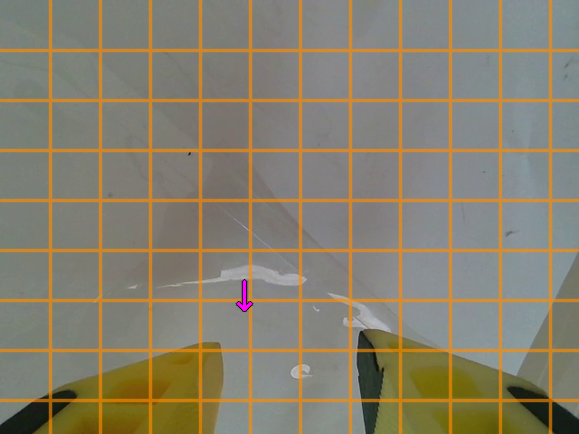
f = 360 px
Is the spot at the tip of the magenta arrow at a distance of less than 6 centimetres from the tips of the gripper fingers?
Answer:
yes
